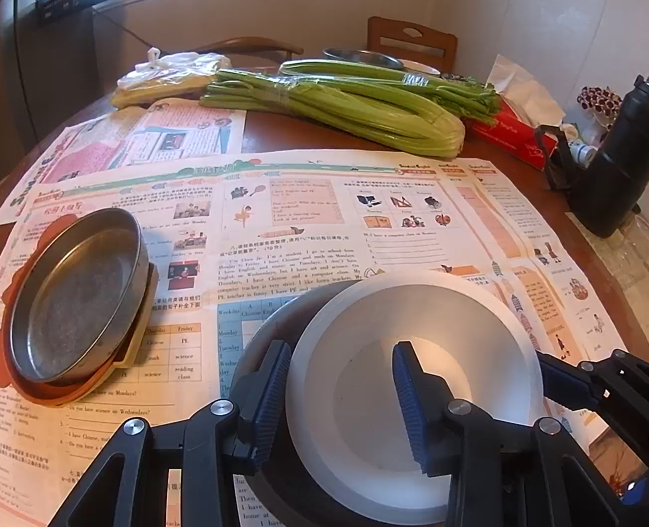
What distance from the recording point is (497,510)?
0.038m

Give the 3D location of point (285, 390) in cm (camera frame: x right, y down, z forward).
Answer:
(-1.4, 4.5, 10.1)

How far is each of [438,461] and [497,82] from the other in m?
0.562

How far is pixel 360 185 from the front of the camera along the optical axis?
30.6 cm

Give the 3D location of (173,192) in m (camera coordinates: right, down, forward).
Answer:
(-0.150, -0.070, 0.272)

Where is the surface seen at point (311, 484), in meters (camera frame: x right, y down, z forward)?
(-0.007, 0.094, 0.106)

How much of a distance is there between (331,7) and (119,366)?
56.46 inches

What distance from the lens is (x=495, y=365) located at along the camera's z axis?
0.396 feet

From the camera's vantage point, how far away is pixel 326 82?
0.381 m

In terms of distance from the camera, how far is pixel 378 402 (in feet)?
0.424

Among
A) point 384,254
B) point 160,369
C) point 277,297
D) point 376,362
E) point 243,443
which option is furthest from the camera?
point 384,254

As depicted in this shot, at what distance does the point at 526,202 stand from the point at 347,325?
0.357 meters

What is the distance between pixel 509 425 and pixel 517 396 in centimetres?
4.9

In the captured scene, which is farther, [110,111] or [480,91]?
[110,111]

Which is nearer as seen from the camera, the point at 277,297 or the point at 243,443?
the point at 243,443

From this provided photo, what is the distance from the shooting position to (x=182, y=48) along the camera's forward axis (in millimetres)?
952

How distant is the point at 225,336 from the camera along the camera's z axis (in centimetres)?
18.6

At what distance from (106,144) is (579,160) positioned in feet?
2.673

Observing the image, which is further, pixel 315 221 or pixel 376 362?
pixel 315 221

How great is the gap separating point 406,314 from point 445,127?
30.1 cm

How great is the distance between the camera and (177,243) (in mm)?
233

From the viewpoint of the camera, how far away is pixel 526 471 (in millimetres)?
54

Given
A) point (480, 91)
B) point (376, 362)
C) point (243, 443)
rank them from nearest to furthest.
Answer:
point (243, 443) → point (376, 362) → point (480, 91)
